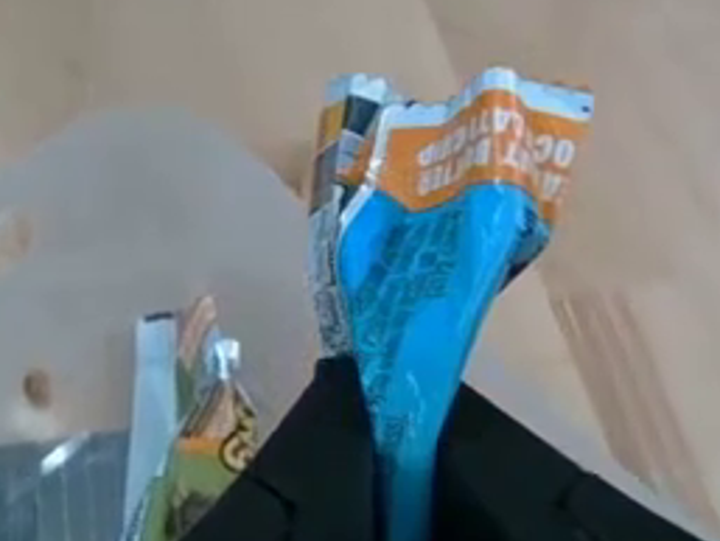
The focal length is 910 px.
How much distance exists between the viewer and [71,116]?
1.036 feet

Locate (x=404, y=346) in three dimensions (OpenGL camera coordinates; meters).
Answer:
(0.004, -0.007, -0.091)

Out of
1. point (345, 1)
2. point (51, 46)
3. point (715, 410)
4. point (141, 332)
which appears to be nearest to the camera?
point (141, 332)

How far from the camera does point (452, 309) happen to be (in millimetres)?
89

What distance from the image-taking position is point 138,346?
10.51 inches

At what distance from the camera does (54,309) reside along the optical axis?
0.271m

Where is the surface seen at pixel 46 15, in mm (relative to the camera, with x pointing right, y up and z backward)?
(-123, 100, -341)

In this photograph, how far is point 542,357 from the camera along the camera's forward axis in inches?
11.54

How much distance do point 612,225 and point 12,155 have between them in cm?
21.1

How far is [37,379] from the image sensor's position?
0.849ft

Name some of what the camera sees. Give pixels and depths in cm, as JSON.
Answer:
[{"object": "blue-and-orange granola bar", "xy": [435, 234], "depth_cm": 9.7}]

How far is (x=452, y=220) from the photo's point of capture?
0.096m

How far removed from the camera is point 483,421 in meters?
0.087

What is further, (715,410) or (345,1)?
(345,1)

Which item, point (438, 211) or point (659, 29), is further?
point (659, 29)

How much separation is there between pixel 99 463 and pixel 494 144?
18.7 centimetres

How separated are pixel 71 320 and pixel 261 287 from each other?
0.060 m
